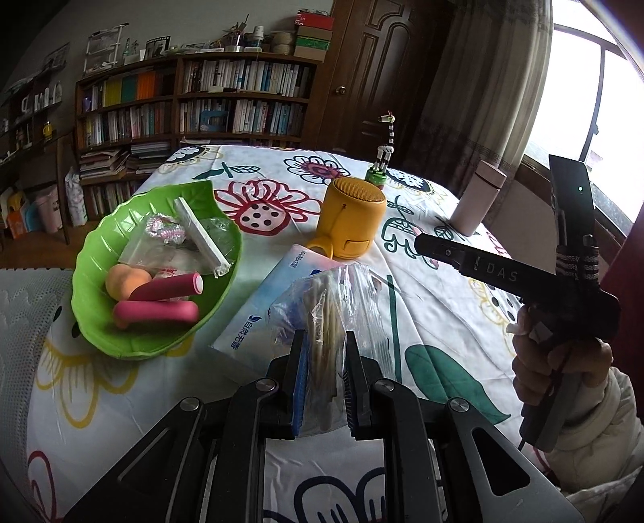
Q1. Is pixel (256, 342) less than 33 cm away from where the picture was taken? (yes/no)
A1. yes

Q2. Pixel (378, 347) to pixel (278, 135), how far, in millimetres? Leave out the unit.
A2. 1491

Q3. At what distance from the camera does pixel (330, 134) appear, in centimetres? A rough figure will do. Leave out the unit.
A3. 153

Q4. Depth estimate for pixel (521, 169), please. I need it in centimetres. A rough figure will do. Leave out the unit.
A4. 96

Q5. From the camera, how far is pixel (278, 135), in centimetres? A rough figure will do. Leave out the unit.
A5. 131

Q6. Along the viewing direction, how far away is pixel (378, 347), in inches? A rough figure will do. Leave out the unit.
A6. 5

